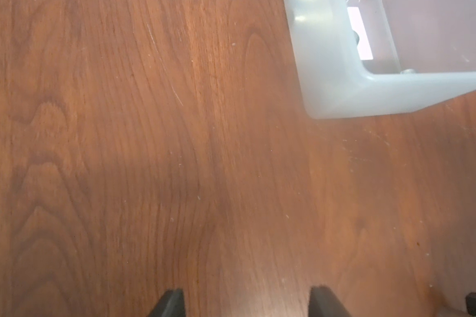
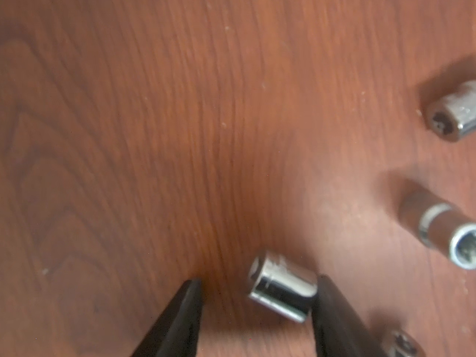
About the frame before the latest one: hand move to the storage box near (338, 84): right: 4.7 cm, up: 4.7 cm and forward: 7.9 cm
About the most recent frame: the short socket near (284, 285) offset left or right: right: 0.9 cm
